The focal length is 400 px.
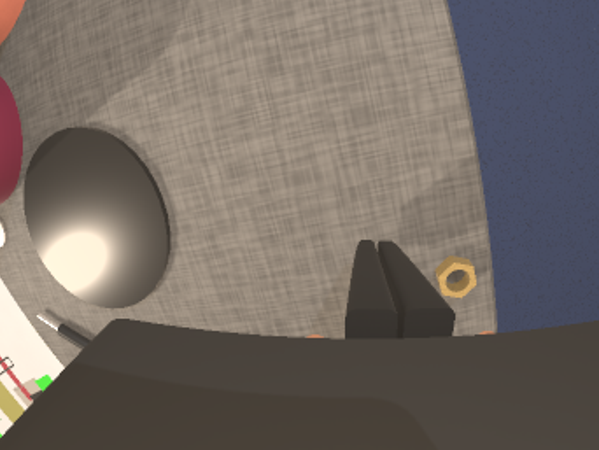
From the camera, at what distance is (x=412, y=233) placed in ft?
0.549

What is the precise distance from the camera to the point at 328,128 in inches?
6.22

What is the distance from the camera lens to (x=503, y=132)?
69.8cm

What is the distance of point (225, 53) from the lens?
15.4cm

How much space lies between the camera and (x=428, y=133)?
0.153 metres

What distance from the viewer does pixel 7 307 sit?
0.225m

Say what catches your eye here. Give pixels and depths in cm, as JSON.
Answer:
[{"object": "nut", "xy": [461, 284], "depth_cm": 16.8}, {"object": "coaster", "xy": [97, 217], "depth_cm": 18.4}, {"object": "plug", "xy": [67, 331], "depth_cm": 21.1}]

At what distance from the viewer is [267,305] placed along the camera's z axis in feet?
0.619
